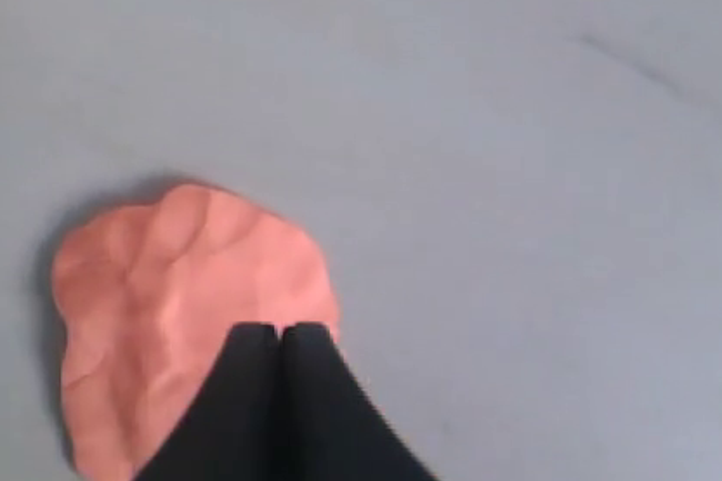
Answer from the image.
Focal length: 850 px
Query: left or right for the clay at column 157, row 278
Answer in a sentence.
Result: Relative to the gripper, the clay at column 157, row 278 is on the left.
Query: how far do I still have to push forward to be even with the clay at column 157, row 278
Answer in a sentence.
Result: Along where the gripper points, the separation between its tips and the clay at column 157, row 278 is 6.3 cm.
